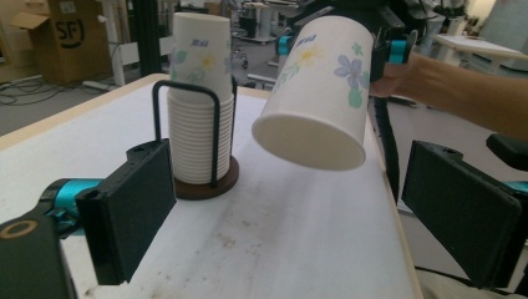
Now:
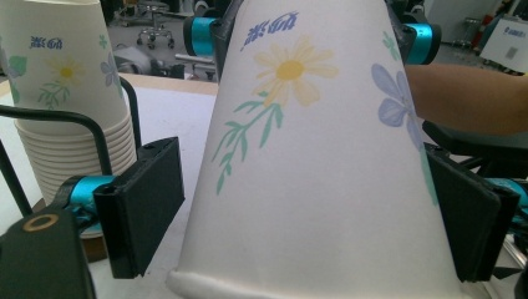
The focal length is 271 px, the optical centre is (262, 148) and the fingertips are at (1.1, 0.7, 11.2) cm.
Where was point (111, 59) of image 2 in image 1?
[229, 57]
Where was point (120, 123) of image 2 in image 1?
[228, 101]
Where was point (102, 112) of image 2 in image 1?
[220, 91]
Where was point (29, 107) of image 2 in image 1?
[181, 82]
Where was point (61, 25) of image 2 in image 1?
[210, 32]
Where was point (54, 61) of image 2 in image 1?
[201, 54]
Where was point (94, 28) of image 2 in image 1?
[225, 35]
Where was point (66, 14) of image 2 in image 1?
[213, 26]
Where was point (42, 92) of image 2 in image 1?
[190, 74]
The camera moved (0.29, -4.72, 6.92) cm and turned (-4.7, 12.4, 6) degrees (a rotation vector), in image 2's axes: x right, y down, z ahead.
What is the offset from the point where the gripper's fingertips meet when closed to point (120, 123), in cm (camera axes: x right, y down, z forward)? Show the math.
Same point in image 1: (228, 101)
Lens distortion: small
Corrected for the turn = (228, 101) rotated by (4.7, -12.4, -6) degrees = (158, 82)
Parallax in y = 82 - 123 = -41 px
Pixels from centre = 82 - 148 = -66 px
Depth = (focal length × move down - pixels from centre × move ahead) / parallax = (271 × (-4.72) - (-66) × 6.92) / (-41) = (-1279.12 - (-456.72)) / (-41) = -822.4 / (-41) = 20.1 cm
Right of the camera ≈ -10.7 cm
Down from the camera ≈ -1.8 cm
Offset = (right, down, depth) - fingertips = (-10.7, -1.8, 20.1) - (1.1, 0.7, 11.2) = (-11.8, -2.5, 8.9) cm
Between the fingers? no
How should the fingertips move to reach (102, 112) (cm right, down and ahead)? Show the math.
Same point in image 1: (220, 91)
Lens distortion: small
Corrected for the turn = (220, 91) rotated by (4.7, -12.4, -6) degrees = (148, 71)
Parallax in x = 148 - 102 = 46 px
Pixels from centre = 148 - 262 = -114 px
Depth = (focal length × move right - pixels from centre × move ahead) / parallax = (271 × 0.29 - (-114) × 6.92) / 46 = (78.59 - (-788.88)) / 46 = 867.47 / 46 = 18.9 cm
Right of the camera = (x - centre x) × depth / focal length = (102 - 262) × 18.9 / 271 = -11.2 cm
Down from the camera = (y - centre y) × depth / focal length = (112 - 148) × 18.9 / 271 = -2.5 cm
Offset = (right, down, depth) - fingertips = (-11.2, -2.5, 18.9) - (1.1, 0.7, 11.2) = (-12.3, -3.2, 7.7) cm
Between the fingers? no
